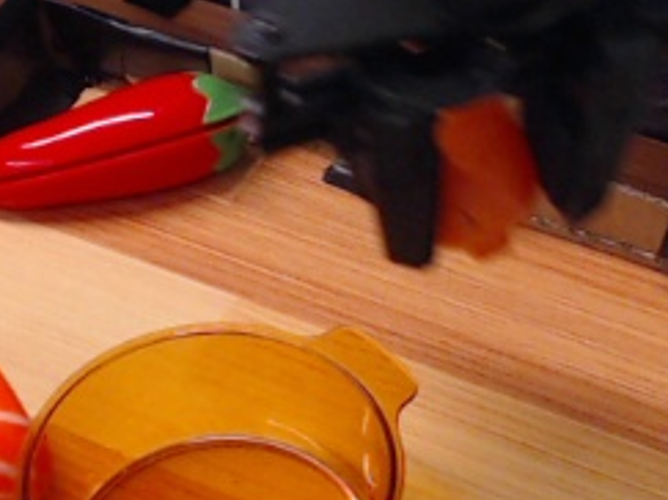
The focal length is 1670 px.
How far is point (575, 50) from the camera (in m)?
0.337
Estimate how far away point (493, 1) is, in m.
0.311
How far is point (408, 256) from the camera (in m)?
0.352
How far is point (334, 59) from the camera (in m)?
0.326
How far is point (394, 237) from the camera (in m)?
0.345
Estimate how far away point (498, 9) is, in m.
0.313
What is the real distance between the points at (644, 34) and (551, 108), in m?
0.034
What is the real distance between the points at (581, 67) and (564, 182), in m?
0.036
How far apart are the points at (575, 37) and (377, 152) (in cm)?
4.8
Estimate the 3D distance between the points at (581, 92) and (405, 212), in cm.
4.3
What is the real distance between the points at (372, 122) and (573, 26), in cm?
5.0
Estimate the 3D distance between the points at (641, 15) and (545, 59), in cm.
2.1
